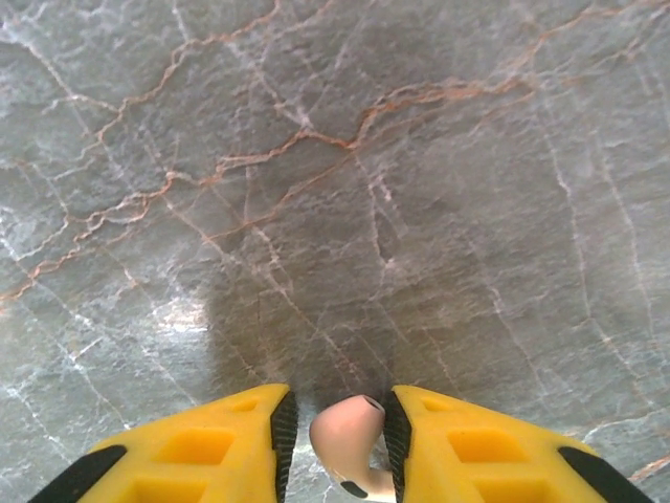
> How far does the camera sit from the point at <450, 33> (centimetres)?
6
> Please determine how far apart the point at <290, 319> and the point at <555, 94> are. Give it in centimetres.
6
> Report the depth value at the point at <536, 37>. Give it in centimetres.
6
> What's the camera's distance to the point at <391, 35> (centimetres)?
6
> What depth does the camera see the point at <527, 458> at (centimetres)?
6
